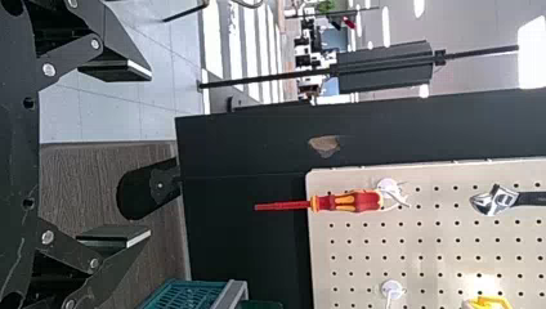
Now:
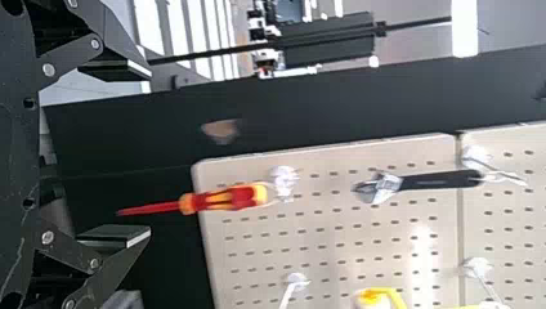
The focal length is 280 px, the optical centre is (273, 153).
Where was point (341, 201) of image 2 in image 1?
[443, 215]
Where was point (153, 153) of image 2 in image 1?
[263, 162]
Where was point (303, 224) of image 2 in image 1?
[403, 234]
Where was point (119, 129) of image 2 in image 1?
[234, 139]
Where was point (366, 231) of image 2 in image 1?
[465, 246]
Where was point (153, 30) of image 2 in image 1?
[216, 56]
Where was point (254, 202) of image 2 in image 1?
[378, 206]
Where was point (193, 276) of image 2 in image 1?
[289, 275]
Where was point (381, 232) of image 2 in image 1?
[481, 249]
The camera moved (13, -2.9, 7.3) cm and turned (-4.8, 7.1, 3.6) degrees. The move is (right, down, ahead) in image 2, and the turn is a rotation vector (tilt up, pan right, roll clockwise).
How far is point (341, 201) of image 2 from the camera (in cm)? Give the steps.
In image 1: (443, 215)
Lens distortion: small
Corrected for the turn = (443, 215) rotated by (4.8, -7.1, -3.6) degrees = (399, 179)
Shift in x = 399 - 341 = 58 px
Pixels from centre = 399 - 273 = 126 px
Depth = (focal length * move right - pixels from centre * move ahead) / shift = (280 * 13 - 126 * 7.3) / 58 = (3640 - 919.8) / 58 = 2720.2 / 58 = 46.9 cm
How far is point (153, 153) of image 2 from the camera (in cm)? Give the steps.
In image 1: (263, 162)
Lens distortion: small
Corrected for the turn = (263, 162) rotated by (4.8, -7.1, -3.6) degrees = (228, 140)
Shift in x = 228 - 153 = 75 px
Pixels from centre = 228 - 273 = -45 px
Depth = (focal length * move right - pixels from centre * move ahead) / shift = (280 * 13 - (-45) * 7.3) / 75 = (3640 - (-328.5)) / 75 = 3968.5 / 75 = 52.9 cm
